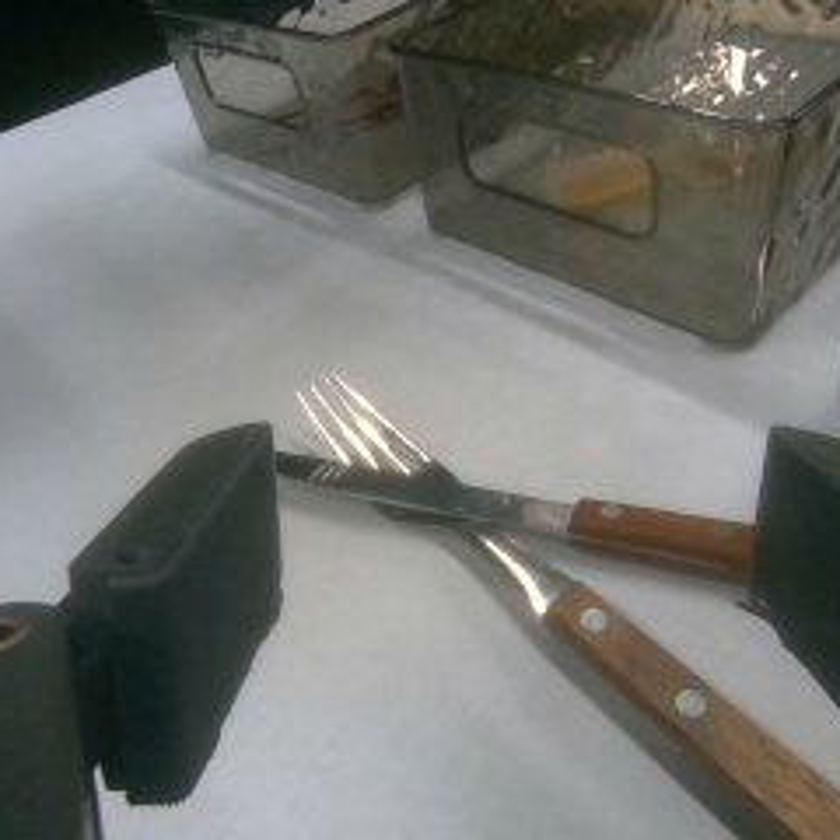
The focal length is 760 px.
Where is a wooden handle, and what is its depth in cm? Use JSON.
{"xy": [722, 743], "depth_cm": 14.9}
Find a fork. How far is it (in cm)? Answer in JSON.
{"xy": [810, 803], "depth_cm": 14.0}
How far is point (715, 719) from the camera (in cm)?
15.3
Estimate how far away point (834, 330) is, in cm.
24.6
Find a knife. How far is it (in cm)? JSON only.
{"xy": [656, 537], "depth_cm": 18.7}
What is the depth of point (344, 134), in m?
0.326
